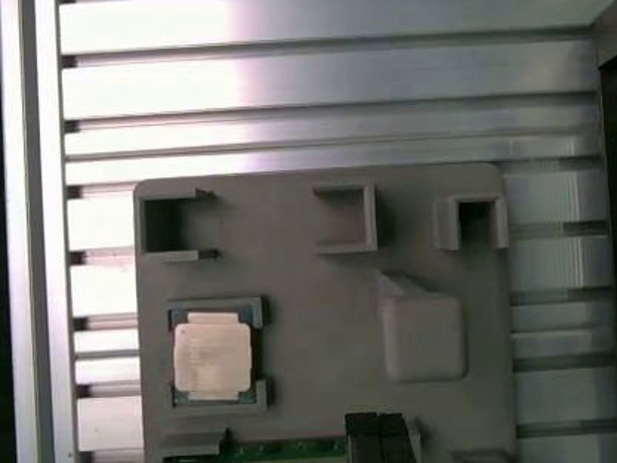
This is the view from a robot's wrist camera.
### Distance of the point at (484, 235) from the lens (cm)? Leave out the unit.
33.3

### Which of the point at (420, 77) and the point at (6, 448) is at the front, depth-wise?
point at (420, 77)

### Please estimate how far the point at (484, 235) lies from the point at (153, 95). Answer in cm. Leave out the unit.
21.4

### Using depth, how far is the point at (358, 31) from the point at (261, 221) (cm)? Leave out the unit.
12.9

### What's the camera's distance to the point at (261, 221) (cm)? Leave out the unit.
35.0

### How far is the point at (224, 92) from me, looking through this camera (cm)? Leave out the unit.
35.6

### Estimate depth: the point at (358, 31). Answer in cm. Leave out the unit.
35.0

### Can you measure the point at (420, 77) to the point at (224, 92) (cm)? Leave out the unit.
11.9

